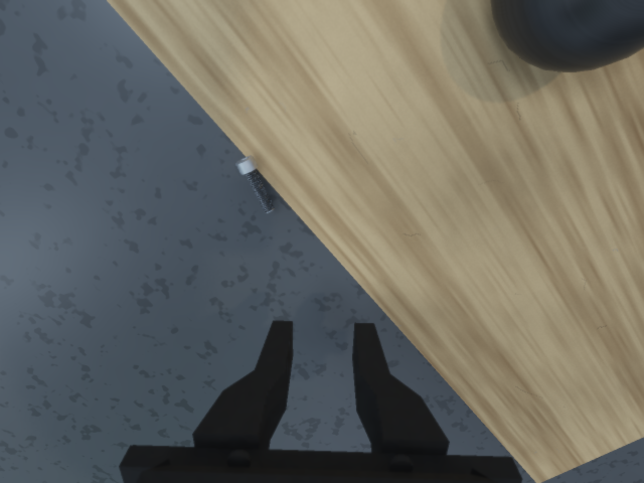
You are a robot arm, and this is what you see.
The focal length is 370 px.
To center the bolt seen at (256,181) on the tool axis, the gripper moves 2.8 centimeters left and 4.4 centimeters up.
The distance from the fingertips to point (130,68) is 12.4 centimeters.
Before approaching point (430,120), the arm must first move 4.2 centimeters right and 6.7 centimeters up.
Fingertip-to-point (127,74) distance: 12.3 centimeters.
